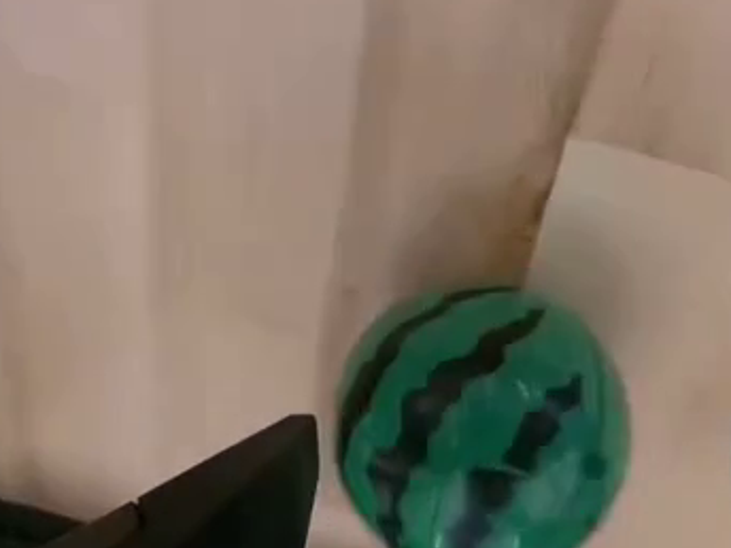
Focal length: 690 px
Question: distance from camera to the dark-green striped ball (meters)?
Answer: 0.116 meters

